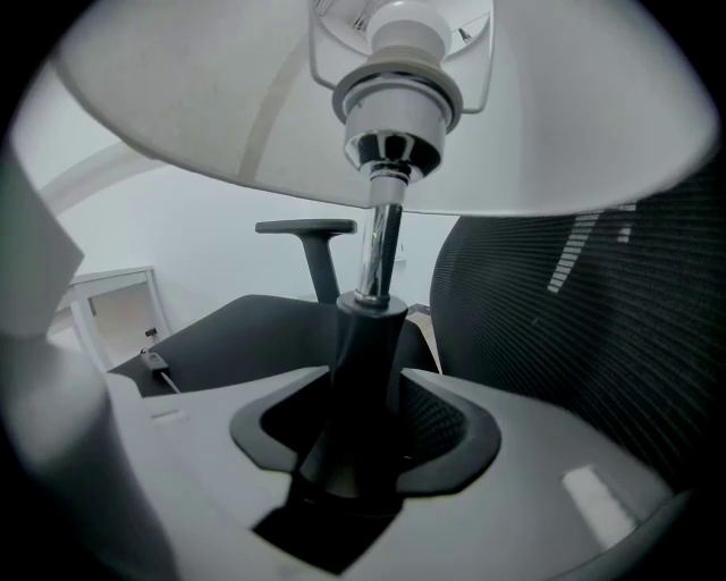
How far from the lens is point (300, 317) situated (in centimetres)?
29.5

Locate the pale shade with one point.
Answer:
(171, 115)

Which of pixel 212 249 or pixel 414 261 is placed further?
pixel 414 261

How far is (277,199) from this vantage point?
86.8cm

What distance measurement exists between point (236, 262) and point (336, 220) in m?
0.806

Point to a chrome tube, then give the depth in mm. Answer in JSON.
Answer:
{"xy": [385, 244], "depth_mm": 80}

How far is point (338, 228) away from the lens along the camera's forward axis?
32.4 cm

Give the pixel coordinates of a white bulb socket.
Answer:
(397, 81)

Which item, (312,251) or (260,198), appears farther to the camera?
(260,198)

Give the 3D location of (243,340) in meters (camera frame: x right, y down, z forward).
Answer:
(-0.186, 0.083, 0.220)

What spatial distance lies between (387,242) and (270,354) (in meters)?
0.218

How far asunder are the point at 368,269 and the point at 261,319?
279 millimetres

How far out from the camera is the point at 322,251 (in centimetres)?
35.3

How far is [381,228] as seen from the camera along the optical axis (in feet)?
0.259

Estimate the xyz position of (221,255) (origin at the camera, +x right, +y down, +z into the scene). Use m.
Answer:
(-0.779, -0.162, 0.753)

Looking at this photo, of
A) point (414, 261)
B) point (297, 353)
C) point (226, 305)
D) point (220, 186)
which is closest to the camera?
point (297, 353)

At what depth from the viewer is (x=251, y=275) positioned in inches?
33.72

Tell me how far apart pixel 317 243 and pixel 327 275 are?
7.2 cm

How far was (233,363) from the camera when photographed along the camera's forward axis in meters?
0.180

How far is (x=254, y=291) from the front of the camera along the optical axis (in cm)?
87.6
